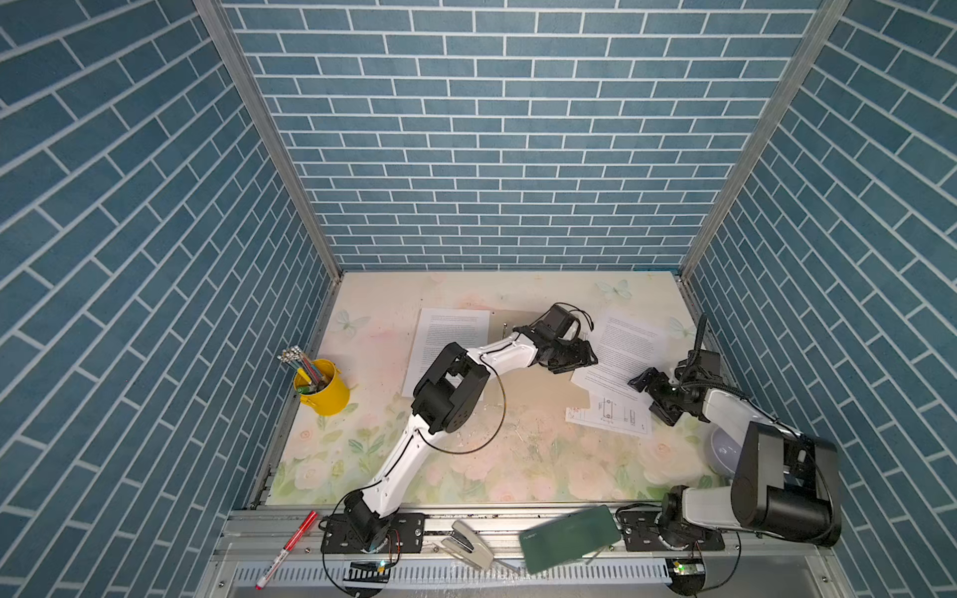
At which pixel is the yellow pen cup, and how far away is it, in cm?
(320, 384), 83.9 cm
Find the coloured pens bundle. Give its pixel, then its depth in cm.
(295, 355), 82.8 cm
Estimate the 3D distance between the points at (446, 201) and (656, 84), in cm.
59.8
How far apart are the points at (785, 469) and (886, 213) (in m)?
0.496
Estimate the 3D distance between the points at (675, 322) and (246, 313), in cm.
114.9
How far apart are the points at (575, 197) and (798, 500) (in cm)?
83.9
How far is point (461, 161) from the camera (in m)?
0.977
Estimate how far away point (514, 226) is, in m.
1.140
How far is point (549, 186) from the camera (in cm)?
102.6
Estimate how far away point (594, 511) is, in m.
0.761
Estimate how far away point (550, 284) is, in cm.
121.9
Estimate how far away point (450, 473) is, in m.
0.831
